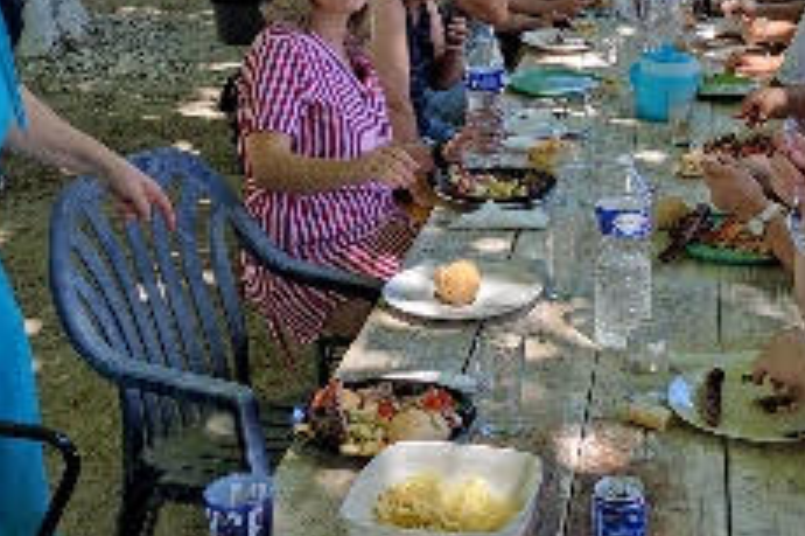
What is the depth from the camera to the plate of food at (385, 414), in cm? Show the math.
Edges: (296, 425), (474, 412)
Physical span across the line of sight: about 28.4 cm
Span in the image = sqrt((474 - 296)^2 + (425 - 412)^2) = 178 px
Focal length: about 1450 px
Distance = focal length * physical span / span in the image = 1450 * 28.4 / 178 = 231.3 cm
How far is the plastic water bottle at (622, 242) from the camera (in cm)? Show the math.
Edges: (624, 156), (622, 351)
Physical span across the line of sight: about 38.2 cm
Span in the image = sqrt((624 - 622)^2 + (351 - 156)^2) = 195 px
Distance = focal length * physical span / span in the image = 1450 * 38.2 / 195 = 284.1 cm
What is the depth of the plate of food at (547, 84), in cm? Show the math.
Edges: (507, 83), (597, 82)
Physical span across the line of sight: about 30.4 cm
Span in the image = sqrt((597 - 507)^2 + (83 - 82)^2) = 90 px
Distance = focal length * physical span / span in the image = 1450 * 30.4 / 90 = 489.8 cm
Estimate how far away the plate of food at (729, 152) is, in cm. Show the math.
Edges: (679, 156), (773, 146)
Physical span across the line of sight: about 26.0 cm
Span in the image = sqrt((773 - 679)^2 + (156 - 146)^2) = 95 px
Distance = focal length * physical span / span in the image = 1450 * 26.0 / 95 = 396.8 cm
